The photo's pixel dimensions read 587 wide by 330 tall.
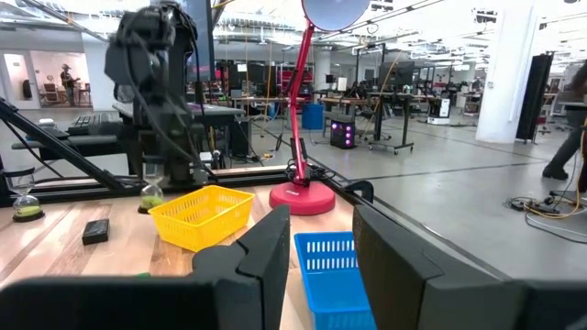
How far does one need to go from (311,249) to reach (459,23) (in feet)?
19.80

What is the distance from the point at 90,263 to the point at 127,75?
27.8 cm

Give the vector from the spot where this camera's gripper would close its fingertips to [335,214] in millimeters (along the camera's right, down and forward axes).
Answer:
(75, 78, 510)

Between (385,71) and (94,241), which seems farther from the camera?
(385,71)

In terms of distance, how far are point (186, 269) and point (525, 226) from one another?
2973 mm

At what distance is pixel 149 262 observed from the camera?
437 mm

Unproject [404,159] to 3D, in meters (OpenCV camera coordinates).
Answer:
(1.700, -0.133, 4.564)

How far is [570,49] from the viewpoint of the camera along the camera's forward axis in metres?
4.90

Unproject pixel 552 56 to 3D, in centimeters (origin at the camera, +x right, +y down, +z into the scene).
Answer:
(420.5, -181.4, 480.5)

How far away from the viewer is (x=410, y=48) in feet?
17.53

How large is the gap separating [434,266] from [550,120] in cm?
782.4

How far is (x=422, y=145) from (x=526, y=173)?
163.2 centimetres

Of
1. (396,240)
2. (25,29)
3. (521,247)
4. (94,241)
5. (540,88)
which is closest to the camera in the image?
(396,240)

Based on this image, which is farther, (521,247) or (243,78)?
(243,78)

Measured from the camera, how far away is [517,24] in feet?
14.74

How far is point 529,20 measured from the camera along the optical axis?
4.46 m

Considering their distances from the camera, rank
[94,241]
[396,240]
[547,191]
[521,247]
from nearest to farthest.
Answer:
[396,240] → [94,241] → [521,247] → [547,191]

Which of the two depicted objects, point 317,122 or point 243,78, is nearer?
point 243,78

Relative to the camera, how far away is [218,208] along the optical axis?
0.60 m

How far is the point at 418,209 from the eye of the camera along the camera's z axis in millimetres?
2792

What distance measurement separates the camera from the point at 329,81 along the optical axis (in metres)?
5.09

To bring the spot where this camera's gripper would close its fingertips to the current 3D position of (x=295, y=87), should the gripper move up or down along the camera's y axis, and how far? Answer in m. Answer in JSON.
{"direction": "up", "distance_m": 0.203}

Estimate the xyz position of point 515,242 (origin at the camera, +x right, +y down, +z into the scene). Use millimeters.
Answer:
(1683, 567, 2239)

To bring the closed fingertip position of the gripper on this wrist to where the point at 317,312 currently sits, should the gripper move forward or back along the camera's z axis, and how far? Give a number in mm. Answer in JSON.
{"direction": "forward", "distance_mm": 163}

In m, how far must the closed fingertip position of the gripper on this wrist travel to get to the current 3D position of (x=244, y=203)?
0.43

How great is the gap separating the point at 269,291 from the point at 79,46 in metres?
5.47

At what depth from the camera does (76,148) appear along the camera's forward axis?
0.99 metres
